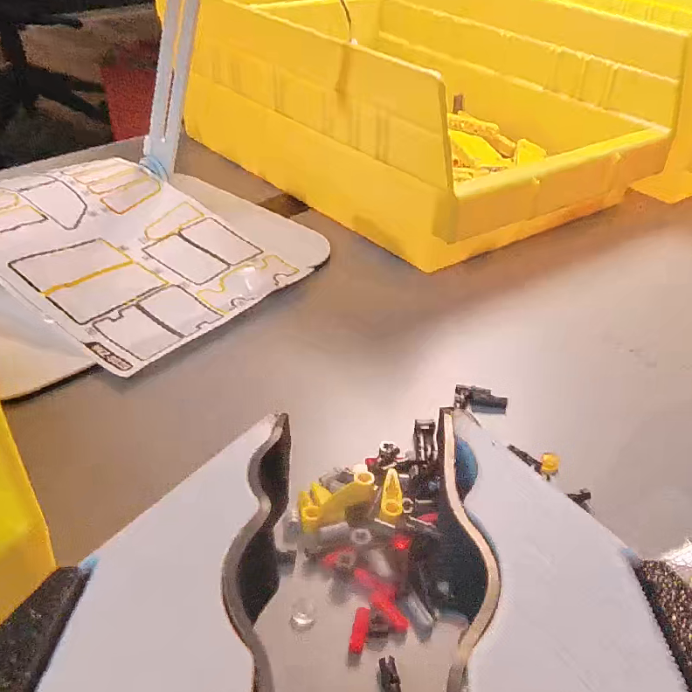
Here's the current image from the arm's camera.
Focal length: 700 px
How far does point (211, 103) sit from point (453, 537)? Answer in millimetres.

They're about 396 mm apart.

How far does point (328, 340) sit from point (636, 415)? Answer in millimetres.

They're about 149 mm apart.

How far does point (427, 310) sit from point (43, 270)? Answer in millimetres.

They're about 190 mm apart.

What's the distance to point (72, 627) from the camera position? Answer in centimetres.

It's roughly 8.1 cm from the lens.

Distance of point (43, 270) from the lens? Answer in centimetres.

Approximately 35.9 cm.

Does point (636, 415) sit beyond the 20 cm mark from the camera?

yes

